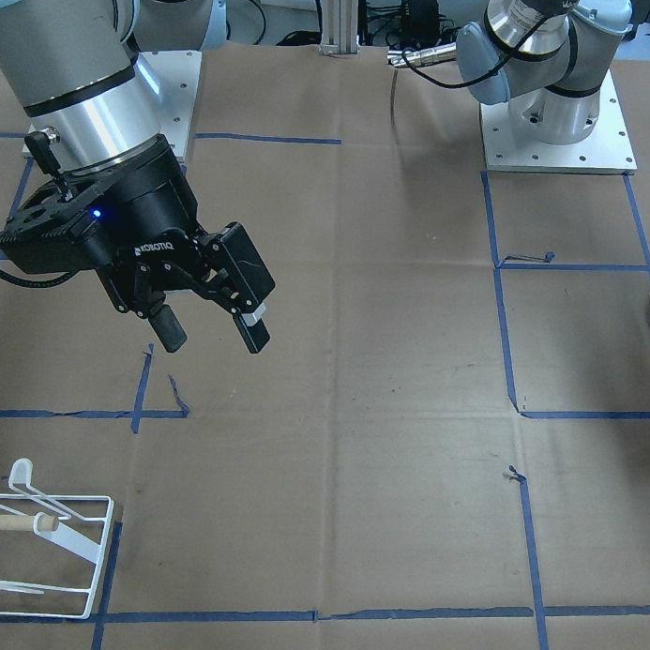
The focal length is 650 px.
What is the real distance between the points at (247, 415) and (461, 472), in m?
0.28
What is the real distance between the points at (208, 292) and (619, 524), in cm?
58.9
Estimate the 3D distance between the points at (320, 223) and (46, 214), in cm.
60.8
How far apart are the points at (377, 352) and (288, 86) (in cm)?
54.6
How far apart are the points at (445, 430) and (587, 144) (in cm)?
56.7
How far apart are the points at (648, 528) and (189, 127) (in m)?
0.91
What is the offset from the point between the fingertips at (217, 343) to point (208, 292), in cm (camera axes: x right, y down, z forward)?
1.0, -4.1, -6.2
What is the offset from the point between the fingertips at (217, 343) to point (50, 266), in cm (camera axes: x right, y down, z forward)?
-7.3, -5.4, -13.2
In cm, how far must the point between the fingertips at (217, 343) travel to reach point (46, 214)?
18.1
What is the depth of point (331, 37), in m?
1.16
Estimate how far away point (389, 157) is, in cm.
108.7
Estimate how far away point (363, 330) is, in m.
0.92
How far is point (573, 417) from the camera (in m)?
0.87
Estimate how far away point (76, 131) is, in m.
0.42
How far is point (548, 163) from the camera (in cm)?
108.3
